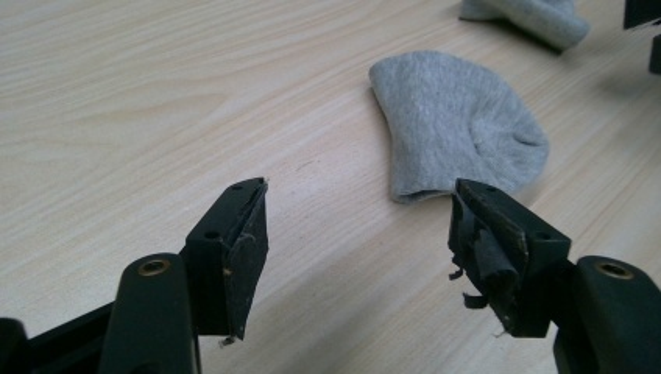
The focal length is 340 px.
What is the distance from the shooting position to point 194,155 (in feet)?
0.504

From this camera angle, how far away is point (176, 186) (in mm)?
144

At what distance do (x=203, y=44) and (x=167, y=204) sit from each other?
0.107m

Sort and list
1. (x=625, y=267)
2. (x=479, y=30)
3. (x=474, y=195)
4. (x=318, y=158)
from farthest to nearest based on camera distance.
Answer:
(x=479, y=30) > (x=318, y=158) > (x=474, y=195) > (x=625, y=267)

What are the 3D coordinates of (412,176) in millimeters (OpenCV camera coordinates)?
(34, -4, 140)

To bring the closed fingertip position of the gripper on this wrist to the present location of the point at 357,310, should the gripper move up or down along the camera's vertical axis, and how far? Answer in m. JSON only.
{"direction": "down", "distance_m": 0.038}

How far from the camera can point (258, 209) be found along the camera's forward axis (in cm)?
8.6

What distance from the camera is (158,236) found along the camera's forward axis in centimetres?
13.1

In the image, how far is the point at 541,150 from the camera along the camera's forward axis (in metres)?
0.151

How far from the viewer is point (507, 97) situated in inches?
6.78

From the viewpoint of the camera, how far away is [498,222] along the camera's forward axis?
0.079 m

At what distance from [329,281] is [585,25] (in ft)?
0.730

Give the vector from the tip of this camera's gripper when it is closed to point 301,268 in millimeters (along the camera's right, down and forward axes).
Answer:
(-21, 24, 17)

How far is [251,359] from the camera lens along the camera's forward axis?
0.368 ft

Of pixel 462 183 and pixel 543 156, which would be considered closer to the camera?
pixel 462 183

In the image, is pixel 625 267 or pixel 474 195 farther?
pixel 474 195

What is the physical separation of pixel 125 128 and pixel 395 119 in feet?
0.414

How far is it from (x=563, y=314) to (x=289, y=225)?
9.8 cm

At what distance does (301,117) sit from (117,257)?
101 mm

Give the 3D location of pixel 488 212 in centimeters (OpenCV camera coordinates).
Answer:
(3.9, 0.6, 8.2)

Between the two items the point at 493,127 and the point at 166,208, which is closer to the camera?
the point at 166,208

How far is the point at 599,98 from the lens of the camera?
0.209 meters

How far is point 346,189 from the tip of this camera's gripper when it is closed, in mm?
40

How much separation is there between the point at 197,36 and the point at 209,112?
63mm

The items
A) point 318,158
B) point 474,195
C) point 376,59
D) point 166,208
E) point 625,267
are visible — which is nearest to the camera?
point 625,267

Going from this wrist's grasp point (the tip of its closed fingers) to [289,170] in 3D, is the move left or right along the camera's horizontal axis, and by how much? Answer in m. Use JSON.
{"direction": "left", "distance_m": 0.029}

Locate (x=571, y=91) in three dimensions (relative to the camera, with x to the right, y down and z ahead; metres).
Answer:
(0.151, -0.060, 0.210)
